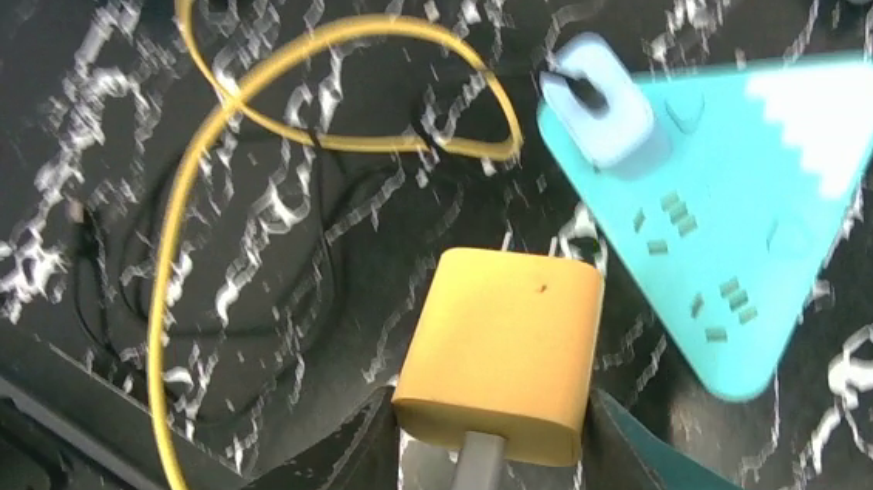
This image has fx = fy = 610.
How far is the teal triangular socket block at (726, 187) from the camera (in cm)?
24.0
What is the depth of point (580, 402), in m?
0.127
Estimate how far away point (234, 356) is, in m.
0.317
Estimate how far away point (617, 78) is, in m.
0.209
